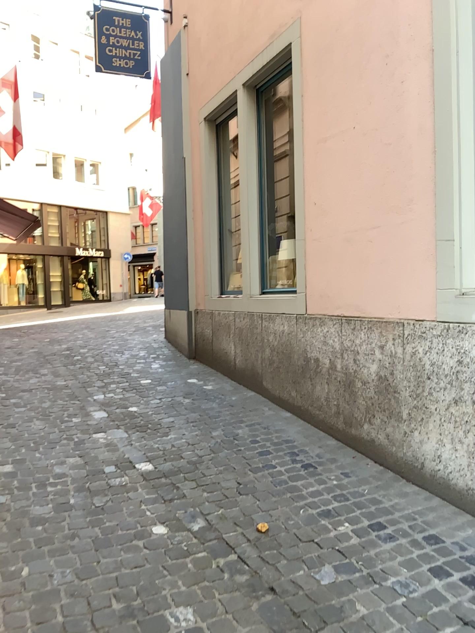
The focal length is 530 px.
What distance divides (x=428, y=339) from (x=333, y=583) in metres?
1.45

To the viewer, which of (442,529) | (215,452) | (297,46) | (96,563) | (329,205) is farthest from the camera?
(297,46)

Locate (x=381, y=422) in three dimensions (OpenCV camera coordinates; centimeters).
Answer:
(91, 69, 336)

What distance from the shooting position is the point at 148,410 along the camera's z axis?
4.45m

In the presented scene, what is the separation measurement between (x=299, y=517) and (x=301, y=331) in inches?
70.0

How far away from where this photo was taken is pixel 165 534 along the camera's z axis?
8.38 ft

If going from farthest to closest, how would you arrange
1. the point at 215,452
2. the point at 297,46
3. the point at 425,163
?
1. the point at 297,46
2. the point at 215,452
3. the point at 425,163

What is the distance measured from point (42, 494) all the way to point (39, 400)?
1.79m

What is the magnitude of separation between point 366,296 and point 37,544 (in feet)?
7.88

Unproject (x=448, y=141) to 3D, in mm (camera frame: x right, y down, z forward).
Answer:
(1112, -923, 2807)

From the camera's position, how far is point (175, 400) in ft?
15.6

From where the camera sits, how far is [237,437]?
3.85m

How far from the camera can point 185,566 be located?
7.56ft

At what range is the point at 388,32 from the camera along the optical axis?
3.18 m

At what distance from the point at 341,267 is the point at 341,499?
162cm

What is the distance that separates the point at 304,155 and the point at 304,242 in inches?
26.5

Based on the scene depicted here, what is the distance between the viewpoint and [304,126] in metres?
4.11

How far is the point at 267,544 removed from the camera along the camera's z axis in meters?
2.49

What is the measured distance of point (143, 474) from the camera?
3.21m

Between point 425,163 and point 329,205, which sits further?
point 329,205

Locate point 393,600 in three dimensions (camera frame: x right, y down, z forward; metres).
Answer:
(0.61, 1.13, 2.09)
